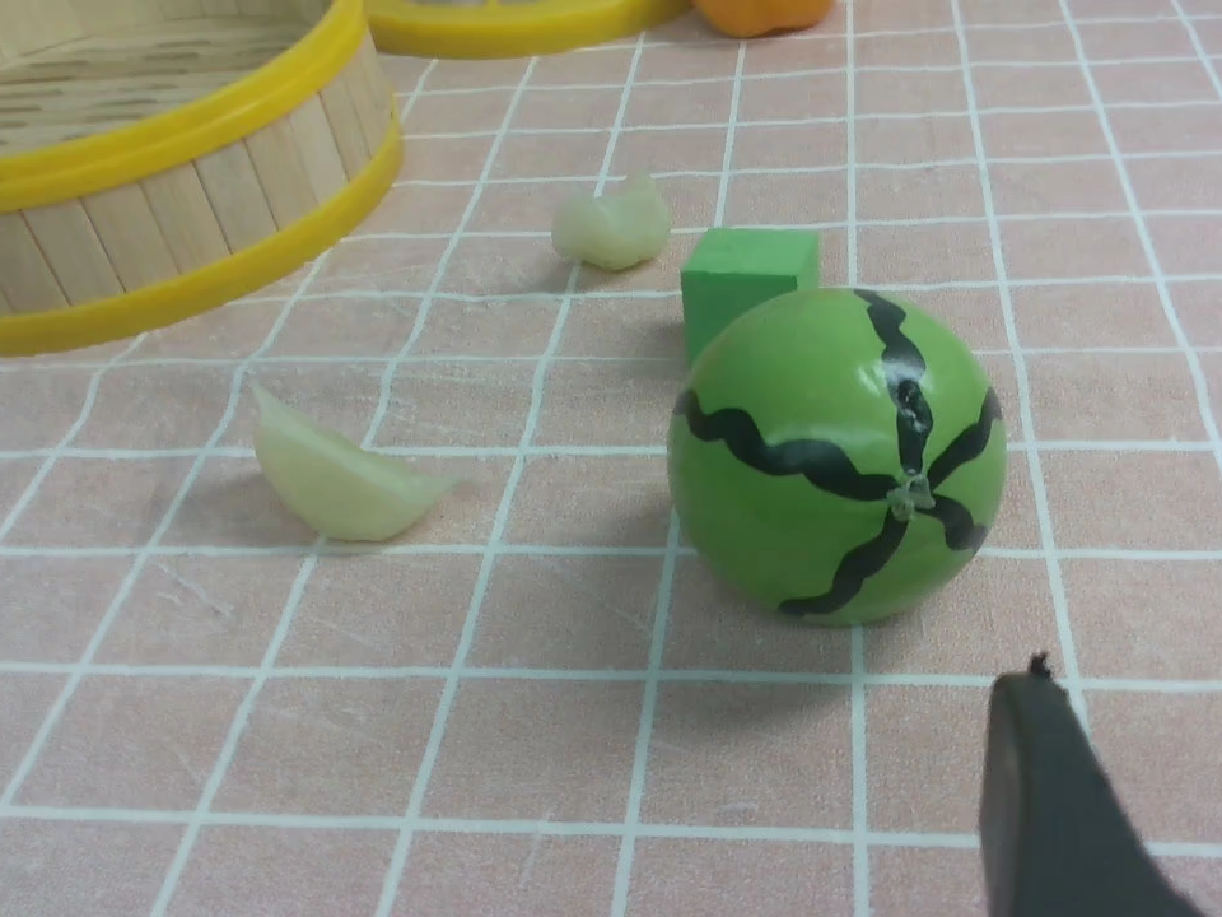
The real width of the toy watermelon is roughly 7 centimetres.
